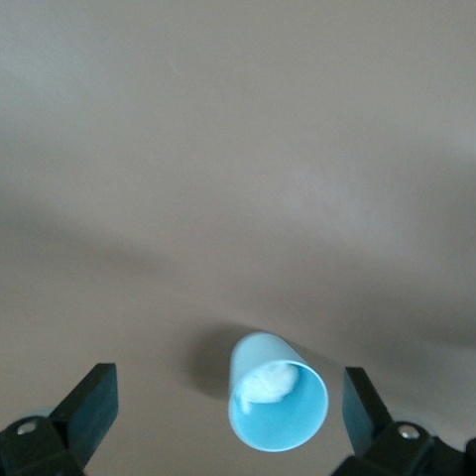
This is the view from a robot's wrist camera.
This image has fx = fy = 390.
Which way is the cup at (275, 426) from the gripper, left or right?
right
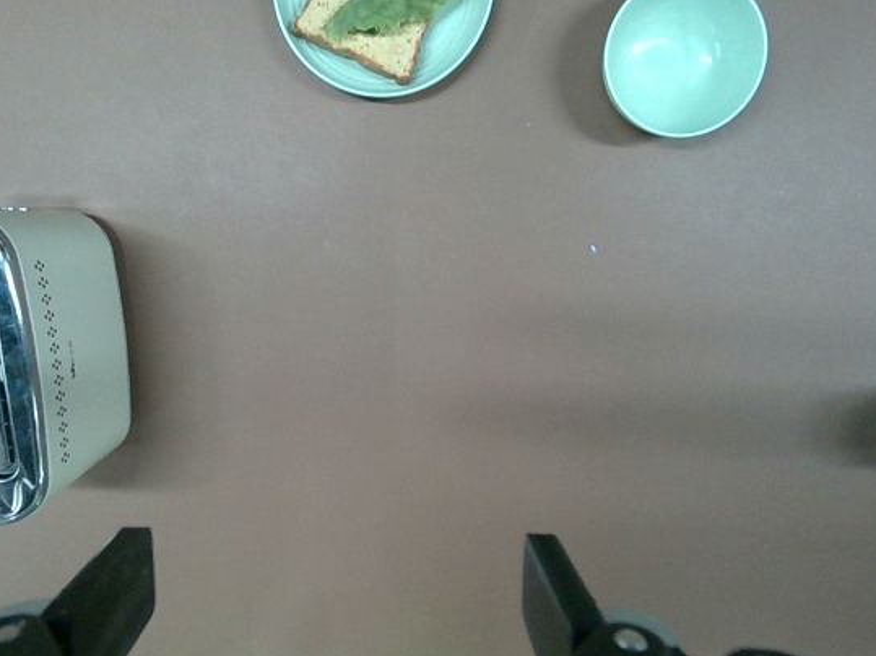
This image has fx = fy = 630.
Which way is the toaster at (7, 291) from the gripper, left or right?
left
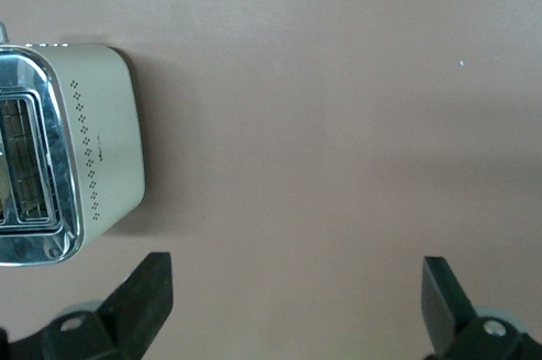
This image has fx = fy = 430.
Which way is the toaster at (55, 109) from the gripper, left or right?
left
